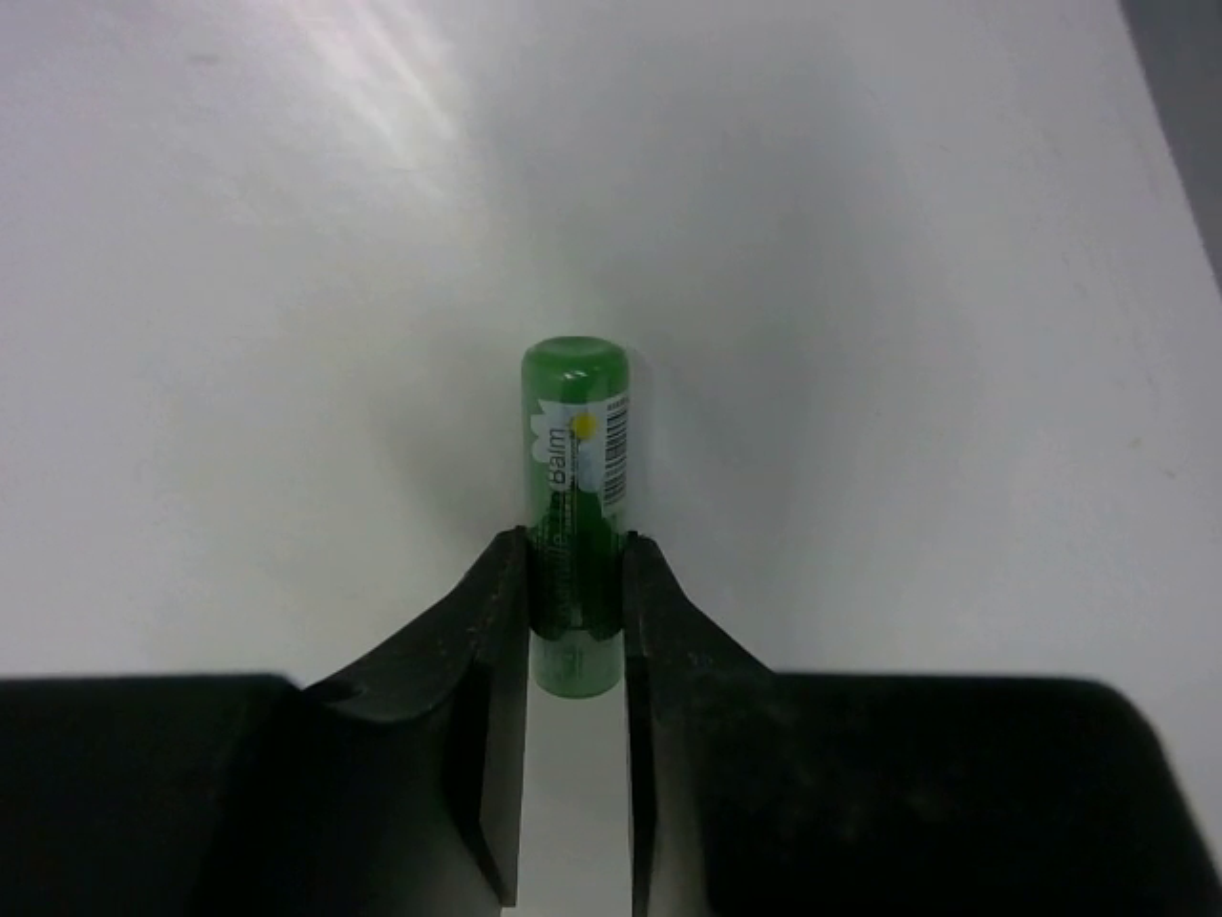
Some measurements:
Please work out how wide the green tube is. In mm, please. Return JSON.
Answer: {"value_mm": 17}
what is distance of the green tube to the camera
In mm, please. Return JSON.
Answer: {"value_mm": 120}
